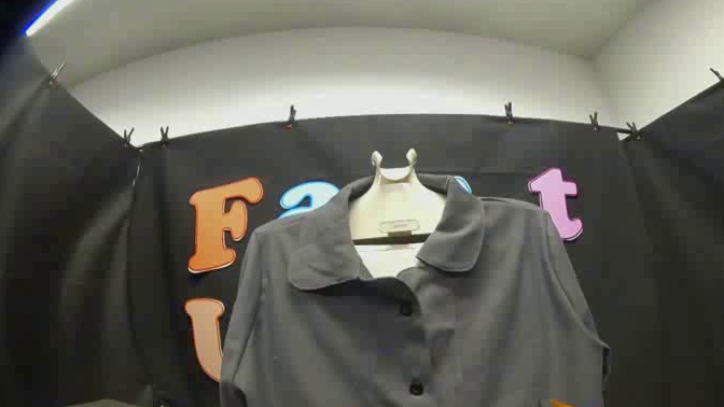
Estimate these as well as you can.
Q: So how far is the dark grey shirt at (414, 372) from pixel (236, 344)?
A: roughly 18.9cm
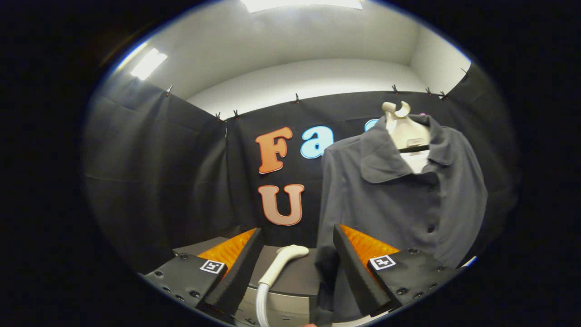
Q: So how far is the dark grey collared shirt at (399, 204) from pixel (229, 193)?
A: roughly 113.1cm
